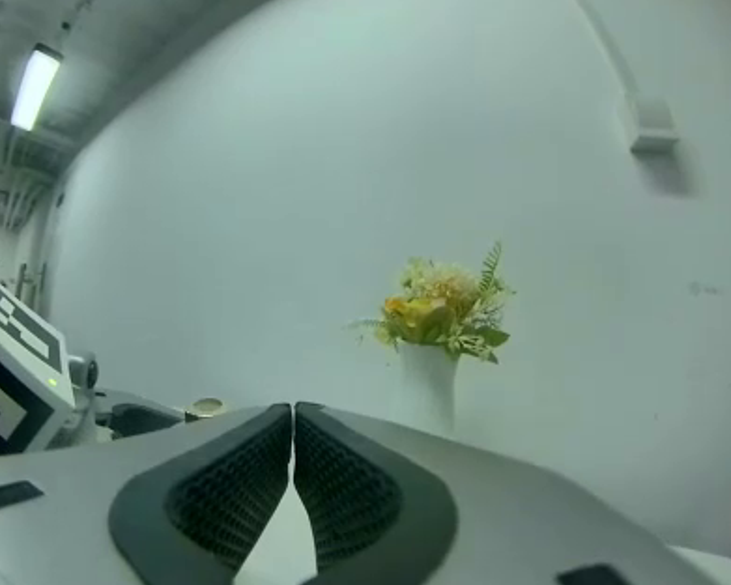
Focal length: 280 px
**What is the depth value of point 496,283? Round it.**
32 cm

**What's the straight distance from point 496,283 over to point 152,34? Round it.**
221 cm

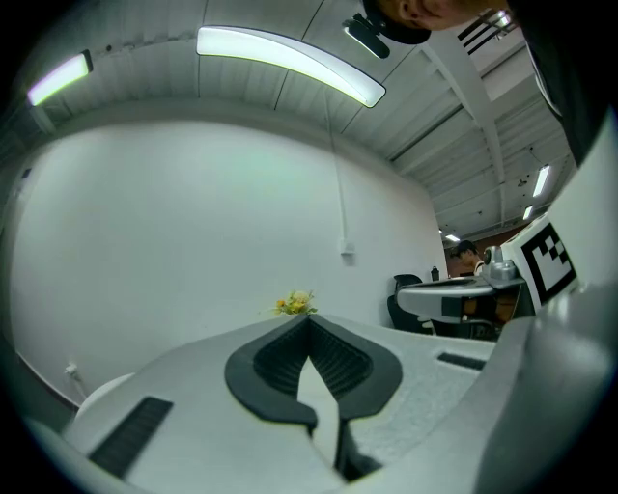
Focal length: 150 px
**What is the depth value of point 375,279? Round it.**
96 cm

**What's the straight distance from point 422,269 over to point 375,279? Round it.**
79 cm

